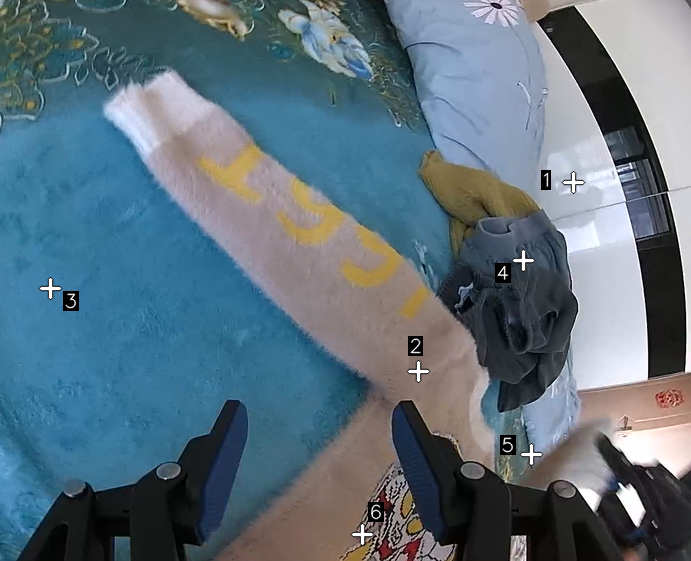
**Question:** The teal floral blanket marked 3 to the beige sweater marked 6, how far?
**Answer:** 10.7 inches

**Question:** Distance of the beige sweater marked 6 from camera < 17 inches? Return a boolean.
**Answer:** true

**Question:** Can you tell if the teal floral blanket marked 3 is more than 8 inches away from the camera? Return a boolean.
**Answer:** false

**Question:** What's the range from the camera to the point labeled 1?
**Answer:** 53.2 inches from the camera.

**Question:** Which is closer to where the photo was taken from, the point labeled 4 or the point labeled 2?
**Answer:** Looks like the point labeled 2.

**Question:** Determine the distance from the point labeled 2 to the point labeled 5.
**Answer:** Best guess: 24.5 inches.

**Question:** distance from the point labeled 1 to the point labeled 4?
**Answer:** Looks like 53.4 inches.

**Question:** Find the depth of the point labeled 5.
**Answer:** Maybe 25.1 inches.

